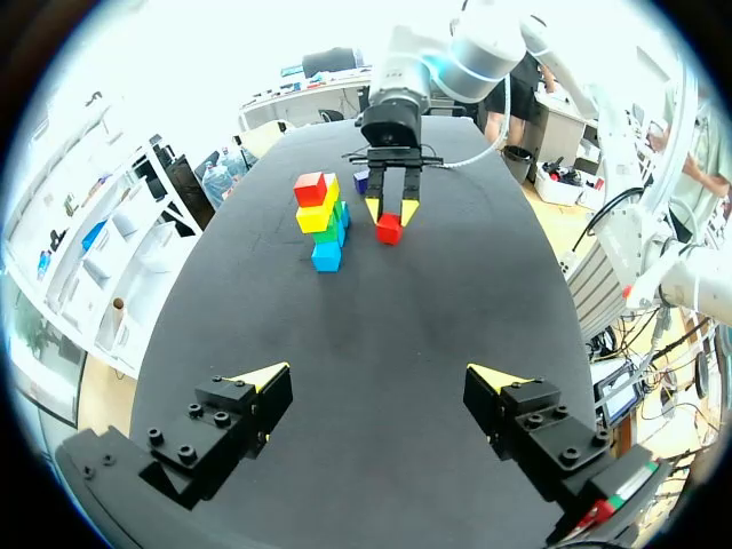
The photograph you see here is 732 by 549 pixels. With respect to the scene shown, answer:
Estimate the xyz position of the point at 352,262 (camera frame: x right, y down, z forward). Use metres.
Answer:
(-0.033, -0.024, 0.335)

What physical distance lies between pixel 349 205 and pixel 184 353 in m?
0.38

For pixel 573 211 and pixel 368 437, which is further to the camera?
pixel 573 211

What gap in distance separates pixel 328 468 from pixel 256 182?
613 millimetres

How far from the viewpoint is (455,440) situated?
0.623 ft

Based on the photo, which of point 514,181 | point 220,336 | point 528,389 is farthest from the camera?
point 514,181

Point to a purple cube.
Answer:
(361,178)

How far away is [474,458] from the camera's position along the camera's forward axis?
6.91 inches

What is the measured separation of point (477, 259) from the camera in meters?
0.32

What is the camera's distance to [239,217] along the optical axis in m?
0.44

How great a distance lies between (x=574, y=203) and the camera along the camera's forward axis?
151.7 cm

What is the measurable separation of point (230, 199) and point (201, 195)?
1771 millimetres

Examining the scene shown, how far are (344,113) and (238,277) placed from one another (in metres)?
3.07

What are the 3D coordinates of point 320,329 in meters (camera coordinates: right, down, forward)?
(-0.067, 0.060, 0.279)

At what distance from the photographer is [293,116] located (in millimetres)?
2567

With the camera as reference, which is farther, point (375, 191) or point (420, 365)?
point (375, 191)

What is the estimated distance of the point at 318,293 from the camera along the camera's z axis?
1.016 ft

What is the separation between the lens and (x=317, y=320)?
0.29 m
